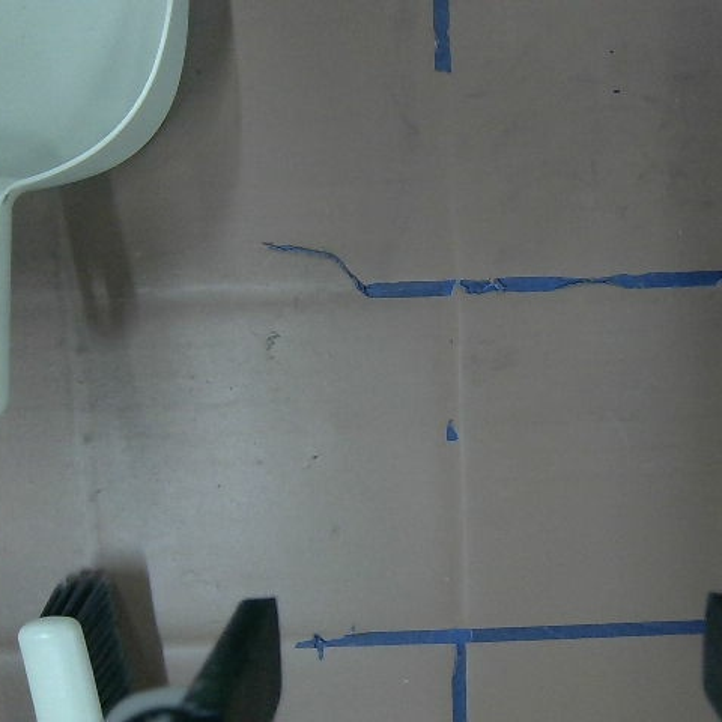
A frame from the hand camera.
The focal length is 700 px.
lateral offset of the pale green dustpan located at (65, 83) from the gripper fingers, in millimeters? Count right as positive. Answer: -247
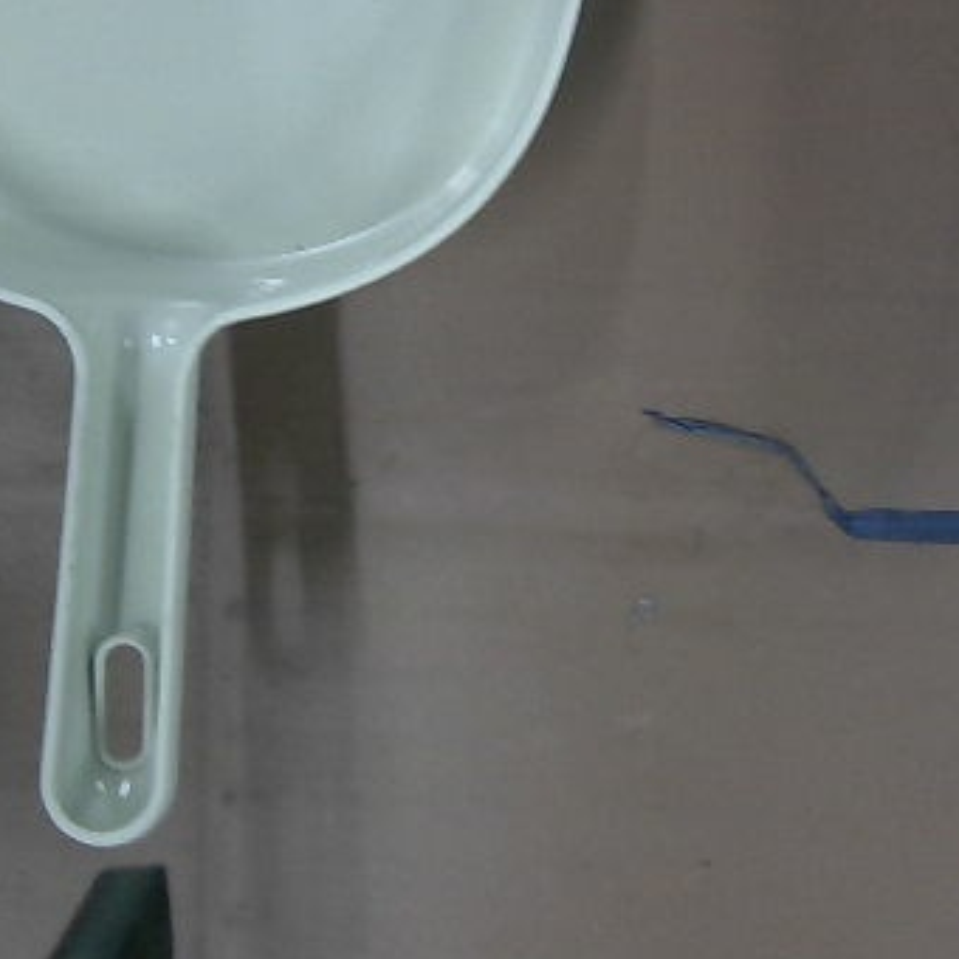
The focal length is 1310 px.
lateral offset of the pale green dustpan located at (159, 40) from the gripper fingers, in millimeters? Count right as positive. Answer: -103
